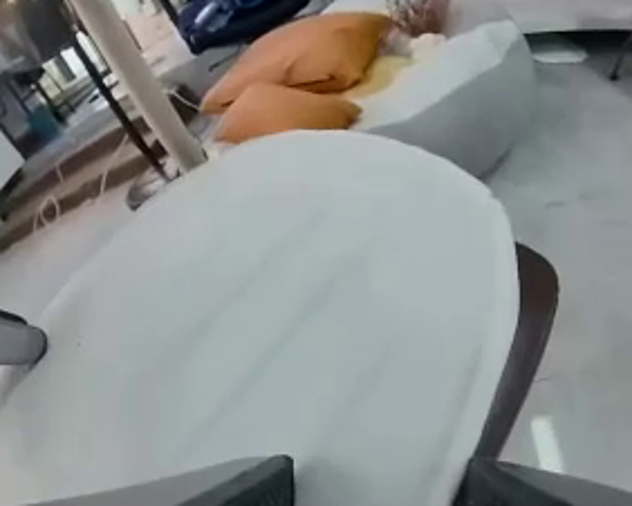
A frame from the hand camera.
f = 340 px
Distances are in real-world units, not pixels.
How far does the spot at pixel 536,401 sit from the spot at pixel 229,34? 1643 millimetres
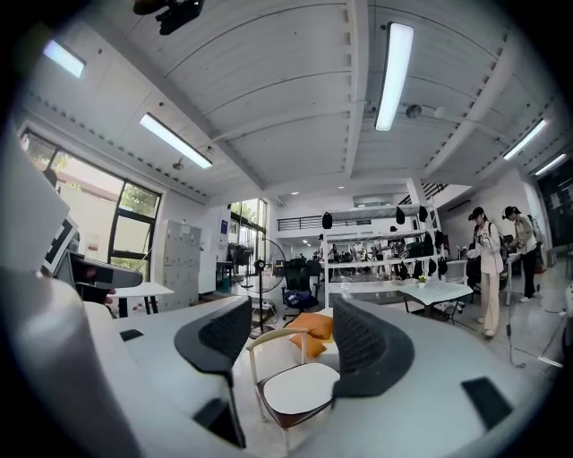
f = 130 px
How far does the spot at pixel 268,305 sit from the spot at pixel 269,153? 3055 millimetres
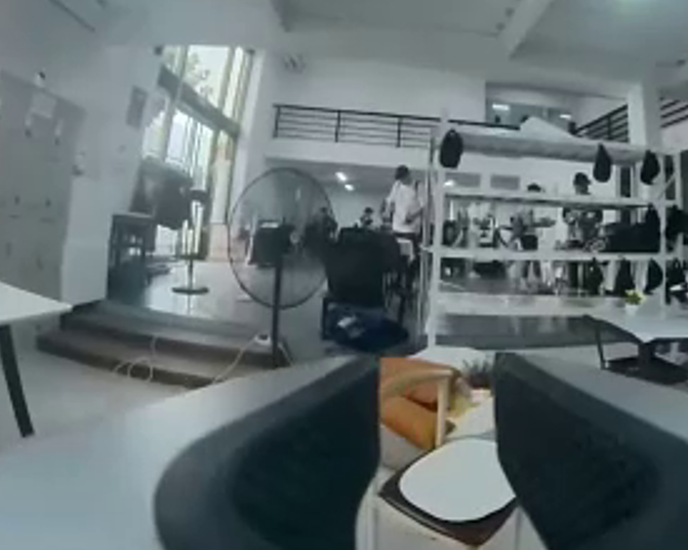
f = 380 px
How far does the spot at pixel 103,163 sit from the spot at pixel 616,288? 5209 millimetres
